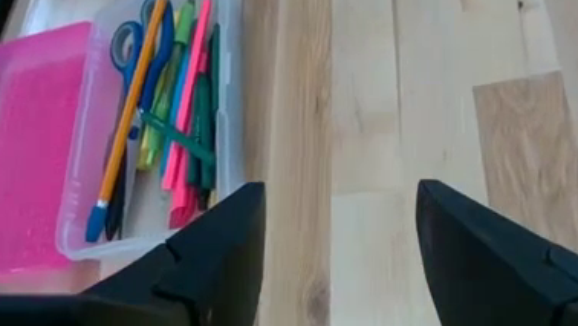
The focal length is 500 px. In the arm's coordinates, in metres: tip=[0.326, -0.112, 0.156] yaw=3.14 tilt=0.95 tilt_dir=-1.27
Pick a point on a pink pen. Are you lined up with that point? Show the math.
Pink pen: at (175, 163)
Where the gripper would land if lowered straight down: (453, 318)
Offset right in the picture ≈ -0.163 m
Offset up in the picture ≈ 0.107 m
Picture right, in the arm's axes = (cos(yaw), sin(yaw)) = (cos(3.14), sin(3.14)) = (-1.000, 0.002)
Picture up, in the arm's axes = (-sin(yaw), cos(yaw)) = (-0.002, -1.000)
Move = offset right × picture right + offset up × picture up = -0.163 × (-1.000, 0.002) + 0.107 × (-0.002, -1.000) = (0.163, -0.107) m
Target = tip + move = (0.326, -0.112) + (0.163, -0.107) = (0.489, -0.219) m
Distance to move = √(0.163² + (-0.107)²) = 0.195 m
Lined up (within 0.02 m)? 0.195 ≥ 0.02, so no
